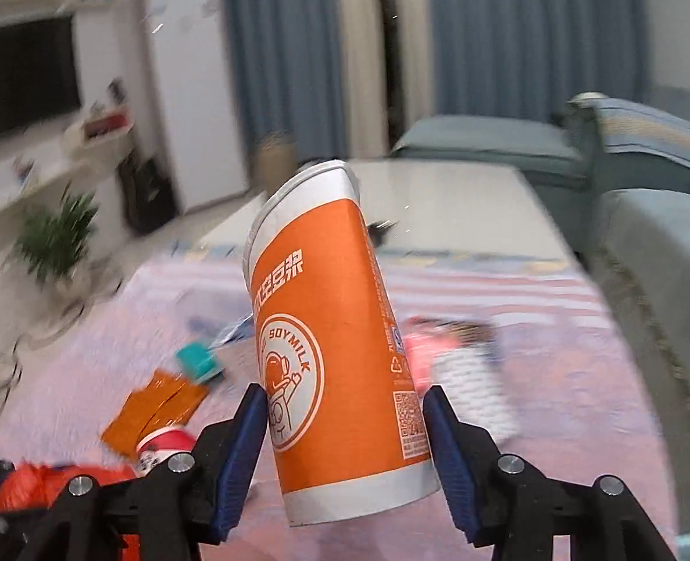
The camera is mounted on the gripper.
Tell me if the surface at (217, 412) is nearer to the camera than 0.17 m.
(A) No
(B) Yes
A
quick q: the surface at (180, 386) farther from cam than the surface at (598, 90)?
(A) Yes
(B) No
B
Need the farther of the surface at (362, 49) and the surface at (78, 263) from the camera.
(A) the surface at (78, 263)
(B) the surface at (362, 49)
B
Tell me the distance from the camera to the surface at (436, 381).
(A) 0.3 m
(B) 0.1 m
A
